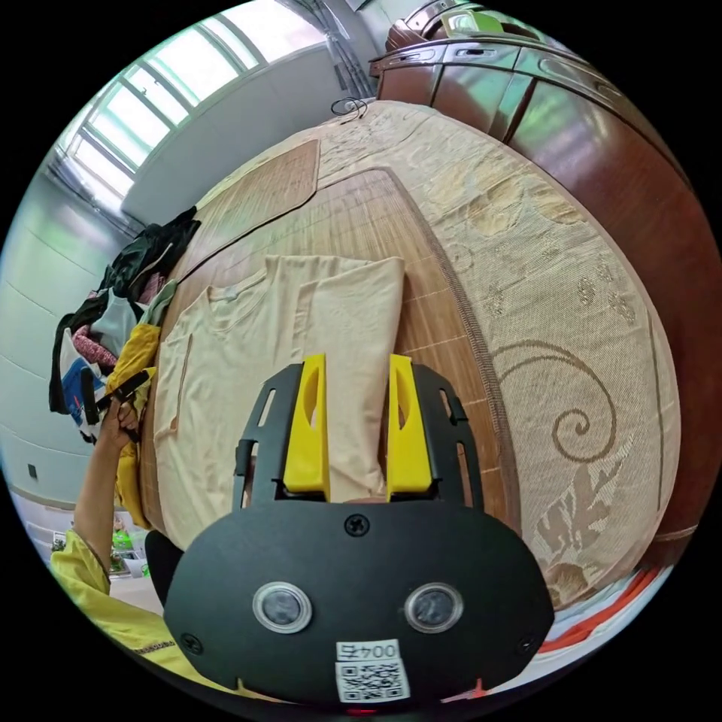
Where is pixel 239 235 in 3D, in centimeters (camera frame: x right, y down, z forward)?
(-36.7, -39.2, 50.6)

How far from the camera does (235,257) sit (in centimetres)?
47.5

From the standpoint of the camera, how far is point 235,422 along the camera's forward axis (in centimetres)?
31.3

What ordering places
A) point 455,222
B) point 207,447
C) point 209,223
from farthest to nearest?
1. point 209,223
2. point 207,447
3. point 455,222

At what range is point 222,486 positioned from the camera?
28.6 cm

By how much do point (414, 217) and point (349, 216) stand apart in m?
0.141

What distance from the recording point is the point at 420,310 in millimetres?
270

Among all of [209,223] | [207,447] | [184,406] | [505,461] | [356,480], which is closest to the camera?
[505,461]

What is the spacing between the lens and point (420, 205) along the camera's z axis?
0.315 m

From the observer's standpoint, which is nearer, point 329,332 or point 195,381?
point 329,332

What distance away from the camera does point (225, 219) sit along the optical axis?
61.1 centimetres

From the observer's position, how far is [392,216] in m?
0.334

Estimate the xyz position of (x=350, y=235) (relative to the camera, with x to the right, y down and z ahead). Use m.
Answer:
(-0.017, -0.247, 0.357)

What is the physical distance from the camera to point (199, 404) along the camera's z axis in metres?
0.359

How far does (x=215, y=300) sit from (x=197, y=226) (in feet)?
2.515

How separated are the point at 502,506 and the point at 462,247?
34.5 cm

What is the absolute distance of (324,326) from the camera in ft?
1.038

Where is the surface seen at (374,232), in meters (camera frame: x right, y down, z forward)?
(0.026, -0.239, 0.338)

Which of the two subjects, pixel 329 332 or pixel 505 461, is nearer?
pixel 505 461

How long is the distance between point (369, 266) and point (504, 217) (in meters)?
0.221

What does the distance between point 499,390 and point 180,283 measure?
988 mm

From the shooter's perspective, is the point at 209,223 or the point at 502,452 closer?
the point at 502,452

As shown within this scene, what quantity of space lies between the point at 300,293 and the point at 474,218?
1.043ft
